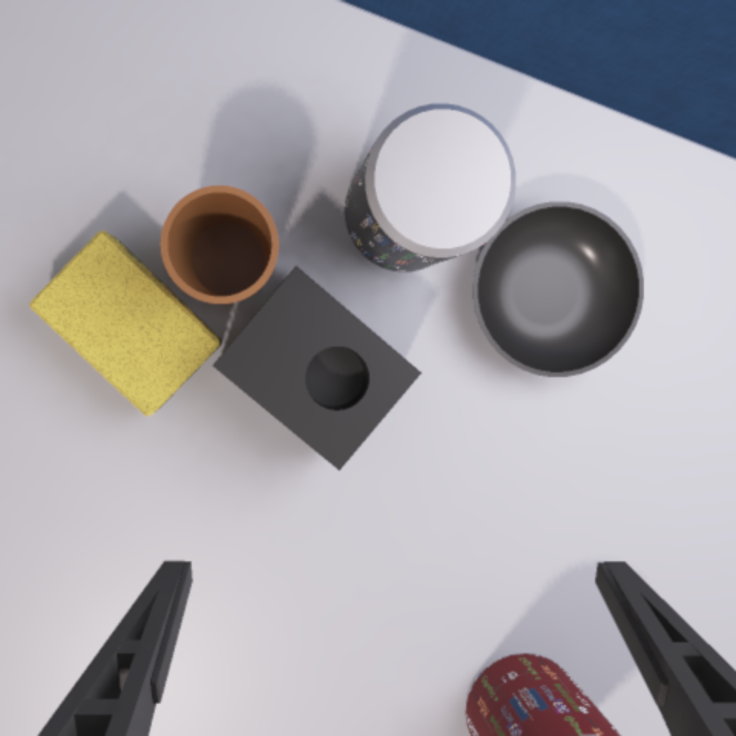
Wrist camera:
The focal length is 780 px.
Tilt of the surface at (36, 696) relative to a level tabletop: 0°
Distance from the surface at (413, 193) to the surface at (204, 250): 15 centimeters
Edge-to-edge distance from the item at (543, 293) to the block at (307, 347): 5 centimeters
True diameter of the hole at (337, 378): 3 centimeters
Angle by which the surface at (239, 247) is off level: 0°
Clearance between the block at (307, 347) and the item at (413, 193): 4 centimeters
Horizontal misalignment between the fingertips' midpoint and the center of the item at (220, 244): 9 centimeters
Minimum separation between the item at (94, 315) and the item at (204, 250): 1 centimeter
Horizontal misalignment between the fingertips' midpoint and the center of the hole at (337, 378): 2 centimeters
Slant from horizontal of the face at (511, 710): 90°
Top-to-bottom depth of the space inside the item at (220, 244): 9 centimeters
